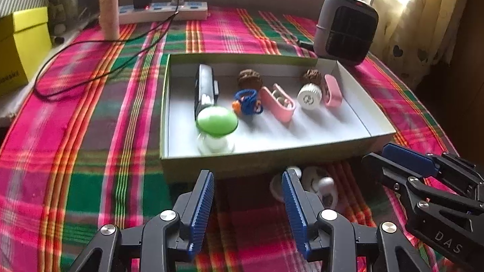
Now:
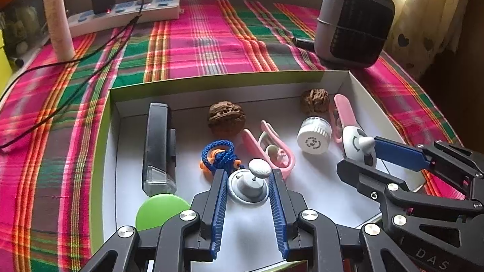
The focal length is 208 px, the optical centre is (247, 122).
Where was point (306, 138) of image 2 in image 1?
[303, 96]
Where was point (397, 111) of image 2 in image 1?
[379, 97]
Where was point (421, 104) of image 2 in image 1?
[404, 97]
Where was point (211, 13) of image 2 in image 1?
[232, 18]
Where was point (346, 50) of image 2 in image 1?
[338, 49]
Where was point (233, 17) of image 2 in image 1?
[250, 23]
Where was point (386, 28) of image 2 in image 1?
[371, 33]
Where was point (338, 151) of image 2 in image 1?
[326, 111]
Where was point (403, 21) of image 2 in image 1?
[398, 34]
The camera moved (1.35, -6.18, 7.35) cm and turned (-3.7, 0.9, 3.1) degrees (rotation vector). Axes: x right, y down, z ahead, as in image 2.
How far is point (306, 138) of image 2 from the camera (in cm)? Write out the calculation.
In image 1: (303, 96)
Lens distortion: small
With the camera's turn undone = (303, 96) rotated by (3.7, -0.9, -3.1) degrees = (298, 79)
Shift in y = 79 − 138 = -59 px
Pixels from centre = 79 − 122 = -43 px
Depth = (focal length × move down − pixels from centre × move ahead) ÷ shift = (208 × (-6.18) − (-43) × 7.35) ÷ (-59) = (-1285.44 − (-316.05)) ÷ (-59) = -969.39 ÷ (-59) = 16.4 cm
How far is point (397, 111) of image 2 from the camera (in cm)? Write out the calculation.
In image 1: (379, 97)
Lens distortion: too large to triangulate
Depth by eye ≈ 24.1 cm
